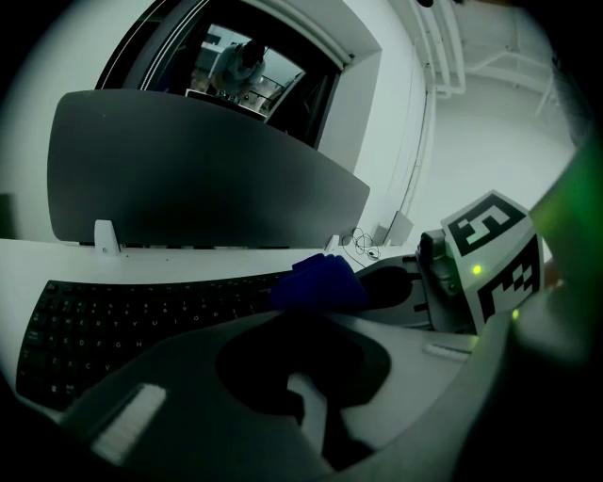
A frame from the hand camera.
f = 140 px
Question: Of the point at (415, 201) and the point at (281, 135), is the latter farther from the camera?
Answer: No.

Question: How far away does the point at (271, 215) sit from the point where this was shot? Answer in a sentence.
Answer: The point at (271, 215) lies at roughly 29.9 centimetres from the camera.

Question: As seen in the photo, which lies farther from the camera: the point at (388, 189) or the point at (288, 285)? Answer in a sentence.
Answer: As for the point at (388, 189) and the point at (288, 285), the farther away is the point at (388, 189).

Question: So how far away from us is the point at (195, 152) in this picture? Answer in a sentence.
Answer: From the viewpoint of this photo, the point at (195, 152) is 16.9 centimetres away.

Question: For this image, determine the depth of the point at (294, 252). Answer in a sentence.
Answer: From where the picture was taken, the point at (294, 252) is about 37.8 centimetres away.

